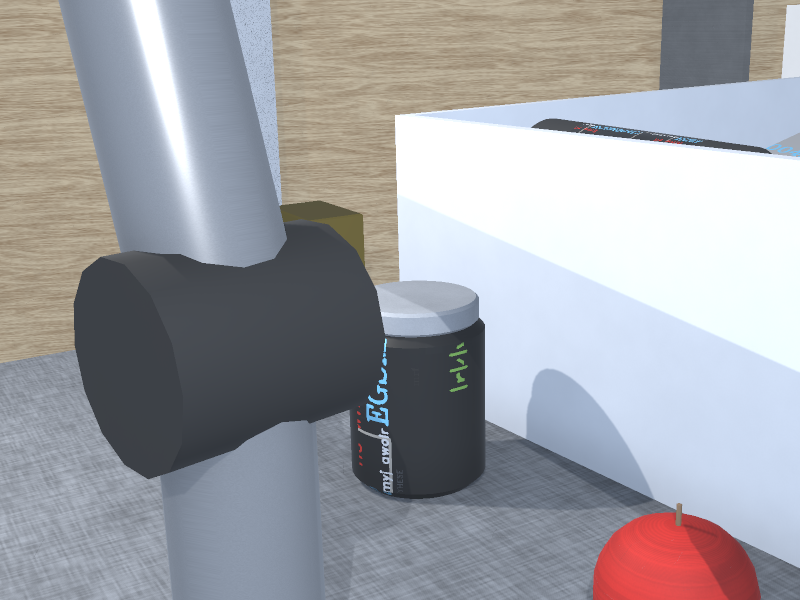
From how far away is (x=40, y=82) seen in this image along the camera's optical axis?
330.2 centimetres

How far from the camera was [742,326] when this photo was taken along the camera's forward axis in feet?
1.81

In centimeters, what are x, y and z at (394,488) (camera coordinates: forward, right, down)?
(63.5, -0.3, 11.8)

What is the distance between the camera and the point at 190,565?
36.8 cm

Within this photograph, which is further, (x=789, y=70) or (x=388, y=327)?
(x=789, y=70)

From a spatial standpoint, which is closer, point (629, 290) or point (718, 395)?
point (718, 395)

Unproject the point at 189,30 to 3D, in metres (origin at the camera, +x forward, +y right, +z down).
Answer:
(0.342, -0.071, -0.091)

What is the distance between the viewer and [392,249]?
359.0 centimetres

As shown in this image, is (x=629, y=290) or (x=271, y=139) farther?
(x=271, y=139)

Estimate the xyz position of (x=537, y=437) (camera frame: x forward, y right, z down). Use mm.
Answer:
(714, 97, 97)

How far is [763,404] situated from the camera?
550 millimetres

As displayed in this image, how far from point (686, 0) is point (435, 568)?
314.4 cm

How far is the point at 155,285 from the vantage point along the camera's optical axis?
32.4 centimetres

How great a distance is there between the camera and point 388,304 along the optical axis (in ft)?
2.06

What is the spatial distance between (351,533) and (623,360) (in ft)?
0.65

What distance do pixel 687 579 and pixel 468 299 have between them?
0.24 metres

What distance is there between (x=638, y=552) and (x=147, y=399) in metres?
0.23

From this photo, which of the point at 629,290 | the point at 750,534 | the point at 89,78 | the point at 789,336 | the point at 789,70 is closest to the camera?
the point at 89,78

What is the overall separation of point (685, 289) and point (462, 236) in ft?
0.68

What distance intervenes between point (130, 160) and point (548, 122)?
0.49 meters

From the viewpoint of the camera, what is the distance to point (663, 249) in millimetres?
589

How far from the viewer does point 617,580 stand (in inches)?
17.73

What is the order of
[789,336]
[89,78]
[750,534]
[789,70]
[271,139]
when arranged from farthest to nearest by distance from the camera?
1. [271,139]
2. [789,70]
3. [750,534]
4. [789,336]
5. [89,78]
